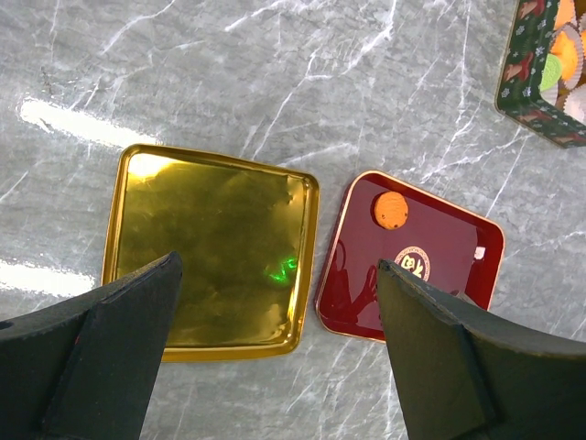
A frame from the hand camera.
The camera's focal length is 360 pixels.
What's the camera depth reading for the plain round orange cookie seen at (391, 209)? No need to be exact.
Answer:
Roughly 38cm
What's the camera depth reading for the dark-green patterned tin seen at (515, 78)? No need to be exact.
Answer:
Roughly 43cm
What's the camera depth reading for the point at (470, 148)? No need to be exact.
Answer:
Roughly 44cm
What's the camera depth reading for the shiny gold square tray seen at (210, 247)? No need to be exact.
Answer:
Roughly 32cm
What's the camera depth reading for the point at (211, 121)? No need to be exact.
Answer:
Roughly 31cm
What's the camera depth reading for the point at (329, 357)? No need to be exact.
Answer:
Roughly 38cm
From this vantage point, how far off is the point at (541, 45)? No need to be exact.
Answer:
Roughly 41cm
